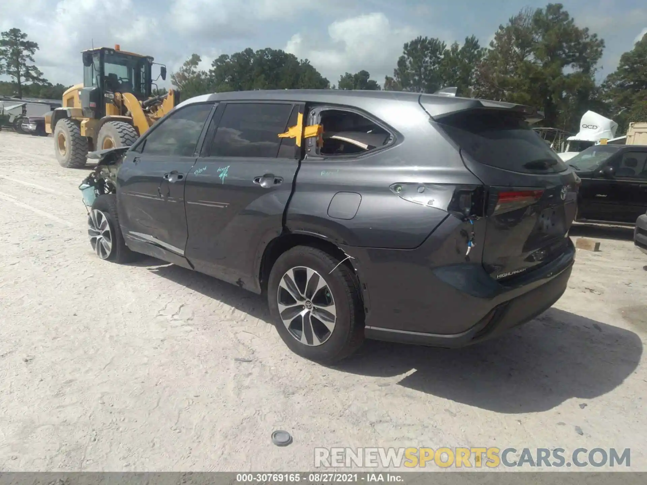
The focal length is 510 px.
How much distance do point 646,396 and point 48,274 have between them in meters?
5.30

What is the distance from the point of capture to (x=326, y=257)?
333 centimetres

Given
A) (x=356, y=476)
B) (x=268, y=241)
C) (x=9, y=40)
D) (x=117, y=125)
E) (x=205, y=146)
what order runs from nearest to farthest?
(x=356, y=476) < (x=268, y=241) < (x=205, y=146) < (x=117, y=125) < (x=9, y=40)

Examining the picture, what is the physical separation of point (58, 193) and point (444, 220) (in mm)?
9263

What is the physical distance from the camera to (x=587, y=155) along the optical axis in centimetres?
941

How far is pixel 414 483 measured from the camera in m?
2.53

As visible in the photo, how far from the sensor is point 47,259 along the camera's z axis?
5.70 metres

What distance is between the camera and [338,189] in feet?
10.7

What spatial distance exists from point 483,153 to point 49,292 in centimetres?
398

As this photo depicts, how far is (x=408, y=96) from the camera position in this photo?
10.8 ft

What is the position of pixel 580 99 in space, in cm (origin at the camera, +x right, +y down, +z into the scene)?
(1935, -1077, 3862)

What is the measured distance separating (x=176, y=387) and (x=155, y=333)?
0.86 m

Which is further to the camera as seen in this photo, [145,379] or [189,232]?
[189,232]

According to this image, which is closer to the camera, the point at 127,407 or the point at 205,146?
the point at 127,407

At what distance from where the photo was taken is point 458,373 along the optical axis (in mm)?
3562

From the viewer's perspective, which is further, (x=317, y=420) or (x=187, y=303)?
(x=187, y=303)

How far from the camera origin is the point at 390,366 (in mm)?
3637

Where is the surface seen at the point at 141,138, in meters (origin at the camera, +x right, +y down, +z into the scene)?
(-1.83, -1.04, 5.15)

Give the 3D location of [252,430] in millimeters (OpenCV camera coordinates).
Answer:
(-397, 1049, 2859)

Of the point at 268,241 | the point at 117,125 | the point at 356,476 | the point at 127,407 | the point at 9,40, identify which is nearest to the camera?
the point at 356,476

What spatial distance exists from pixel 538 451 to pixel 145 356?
2.59m

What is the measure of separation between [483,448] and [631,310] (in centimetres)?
306

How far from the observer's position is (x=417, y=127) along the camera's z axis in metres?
3.10
